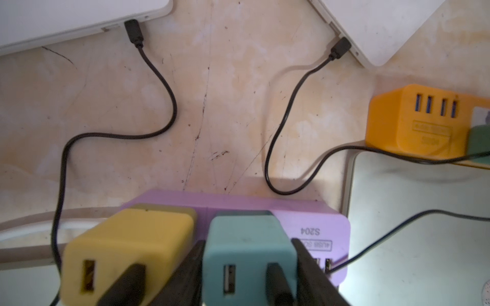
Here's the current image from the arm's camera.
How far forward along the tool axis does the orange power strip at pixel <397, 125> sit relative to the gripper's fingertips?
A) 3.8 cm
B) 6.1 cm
B)
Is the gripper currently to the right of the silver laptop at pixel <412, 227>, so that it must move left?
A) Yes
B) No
B)
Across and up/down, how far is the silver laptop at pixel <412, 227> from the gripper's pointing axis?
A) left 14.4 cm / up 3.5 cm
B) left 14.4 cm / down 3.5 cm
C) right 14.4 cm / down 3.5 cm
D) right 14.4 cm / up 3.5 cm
C)
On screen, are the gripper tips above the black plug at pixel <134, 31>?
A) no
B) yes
A)
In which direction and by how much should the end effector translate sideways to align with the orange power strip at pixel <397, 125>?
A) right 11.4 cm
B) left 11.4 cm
A)
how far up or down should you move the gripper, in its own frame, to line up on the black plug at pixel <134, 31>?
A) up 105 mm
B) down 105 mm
A)
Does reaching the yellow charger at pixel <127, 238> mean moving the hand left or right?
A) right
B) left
B)
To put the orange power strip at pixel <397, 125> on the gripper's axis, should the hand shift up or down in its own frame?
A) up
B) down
A)
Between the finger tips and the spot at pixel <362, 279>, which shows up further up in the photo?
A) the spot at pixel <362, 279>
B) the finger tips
B)
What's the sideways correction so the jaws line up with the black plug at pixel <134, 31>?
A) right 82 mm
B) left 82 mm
B)
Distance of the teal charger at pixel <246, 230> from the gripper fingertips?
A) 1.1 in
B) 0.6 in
B)
